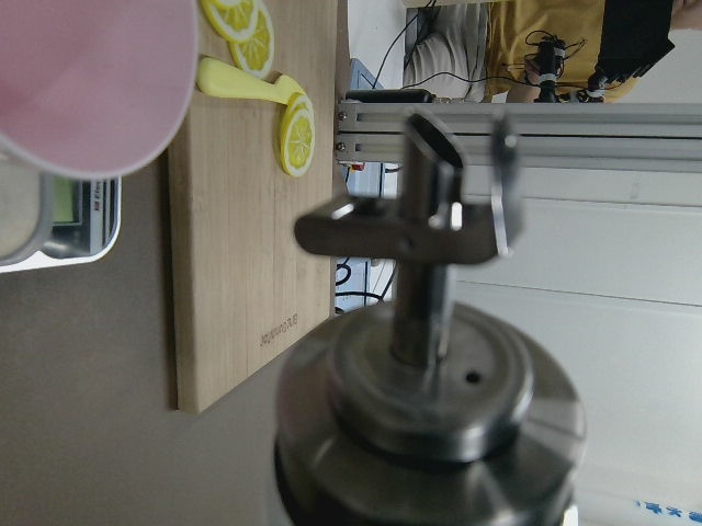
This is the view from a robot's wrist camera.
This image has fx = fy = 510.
Measure how far point x=625, y=393 and point x=488, y=427 are from each other. In meters, please. 2.516
Would you say point x=488, y=427 or point x=74, y=357 is farther from the camera? point x=74, y=357
Verify: point x=625, y=393 has smaller depth from the camera than point x=78, y=209. Nope.
Which is farther out, point x=596, y=259 or point x=20, y=477? point x=596, y=259
How far would I have to move to get from point x=74, y=357 to point x=677, y=277 in a straight line, in meters? 2.419
